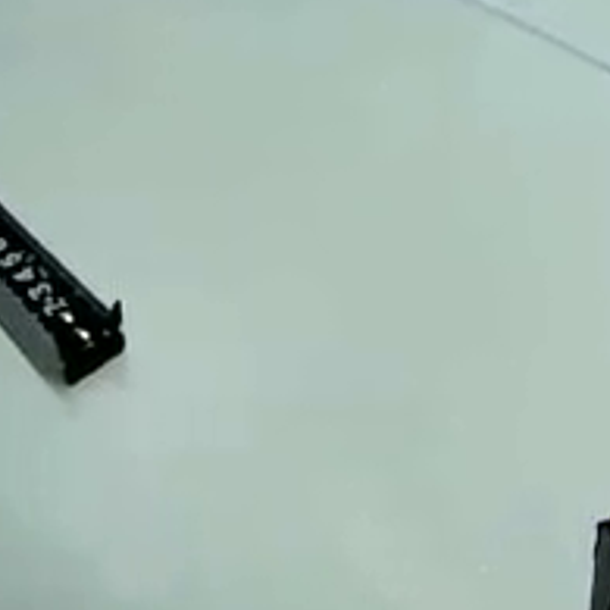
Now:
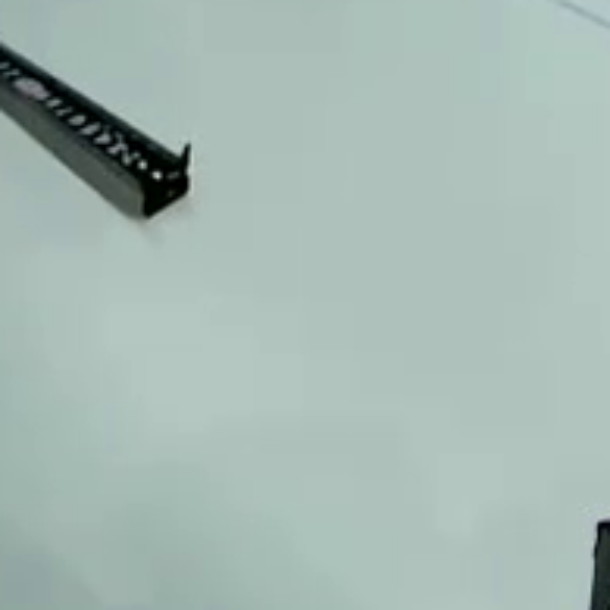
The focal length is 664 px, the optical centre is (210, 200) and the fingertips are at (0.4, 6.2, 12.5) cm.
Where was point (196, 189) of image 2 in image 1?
[134, 337]
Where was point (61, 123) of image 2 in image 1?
out of view
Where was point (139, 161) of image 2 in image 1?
[63, 311]
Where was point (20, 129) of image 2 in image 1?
out of view
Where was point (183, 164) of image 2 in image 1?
[114, 320]
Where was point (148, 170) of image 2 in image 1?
[73, 326]
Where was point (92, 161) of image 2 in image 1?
[10, 303]
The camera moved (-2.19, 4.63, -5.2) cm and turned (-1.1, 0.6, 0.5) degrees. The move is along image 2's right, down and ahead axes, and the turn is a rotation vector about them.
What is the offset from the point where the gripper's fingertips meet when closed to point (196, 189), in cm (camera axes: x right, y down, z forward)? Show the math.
Match in image 1: (134, 337)
Lens distortion: small
Without the rotation = (134, 337) rotated by (1.1, -0.6, -0.5) degrees = (128, 325)
Shift in y = 325 - 189 = 136 px
Pixels from centre = 325 - 200 = 125 px
Depth = (focal length * move down - pixels from centre * move ahead) / shift = (664 * 4.63 - 125 * (-5.2)) / 136 = (3074.32 - (-650)) / 136 = 3724.32 / 136 = 27.4 cm
Right of the camera = (x - centre x) * depth / focal length = (196 - 210) * 27.4 / 664 = -0.6 cm
Down from the camera = (y - centre y) * depth / focal length = (189 - 200) * 27.4 / 664 = -0.5 cm
Offset = (right, down, depth) - fingertips = (-0.6, -0.5, 27.4) - (0.4, 6.2, 12.5) = (-1.0, -6.7, 14.9) cm
Between the fingers? no
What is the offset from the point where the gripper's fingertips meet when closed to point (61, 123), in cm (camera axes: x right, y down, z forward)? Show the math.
Match in image 1: out of view, so can't triangulate
Depth ≈ 29.0 cm
Right of the camera ≈ -6.7 cm
Down from the camera ≈ -3.4 cm
Offset = (right, down, depth) - fingertips = (-6.7, -3.4, 29.0) - (0.4, 6.2, 12.5) = (-7.1, -9.6, 16.5) cm
Between the fingers? no
